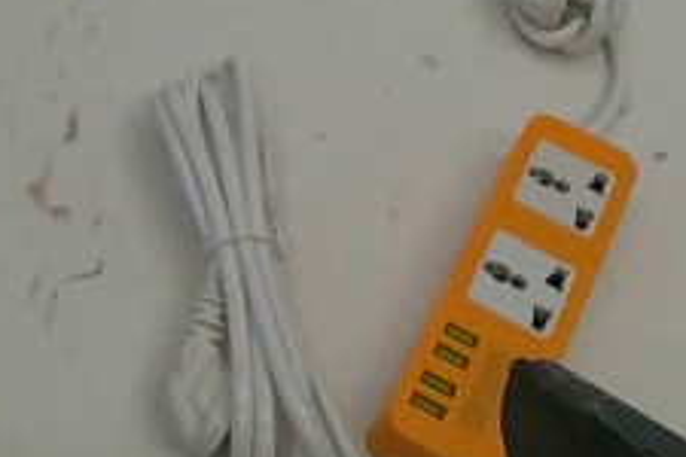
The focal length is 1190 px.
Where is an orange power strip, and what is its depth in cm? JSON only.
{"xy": [513, 300], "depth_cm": 43.7}
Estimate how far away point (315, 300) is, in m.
0.462
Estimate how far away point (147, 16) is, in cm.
52.5
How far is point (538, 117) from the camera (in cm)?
48.4
